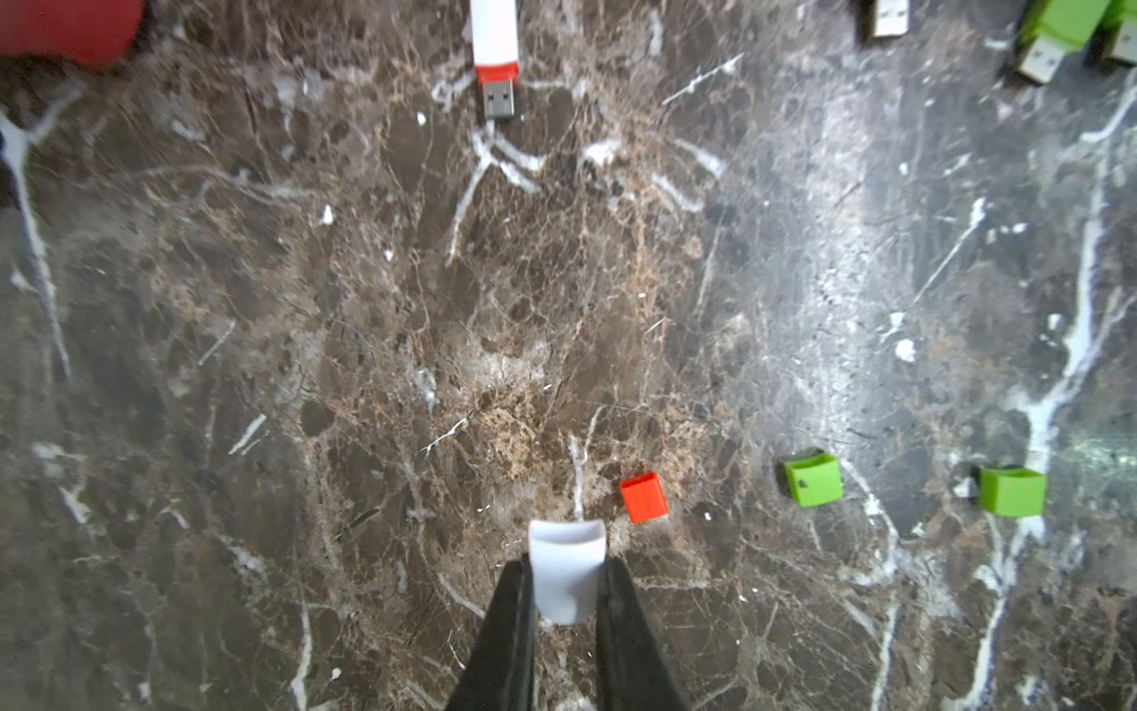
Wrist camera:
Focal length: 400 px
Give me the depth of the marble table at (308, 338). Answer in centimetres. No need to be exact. The marble table at (308, 338) sits about 18 centimetres away.
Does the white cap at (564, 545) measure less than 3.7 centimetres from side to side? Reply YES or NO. YES
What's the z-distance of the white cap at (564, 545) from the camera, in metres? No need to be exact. 0.09 metres.
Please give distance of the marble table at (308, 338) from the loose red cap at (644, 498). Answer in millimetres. It comes to 165 millimetres.
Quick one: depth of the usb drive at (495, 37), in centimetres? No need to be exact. 16 centimetres, roughly.
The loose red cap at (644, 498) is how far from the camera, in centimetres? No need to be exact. I'd say 17 centimetres.
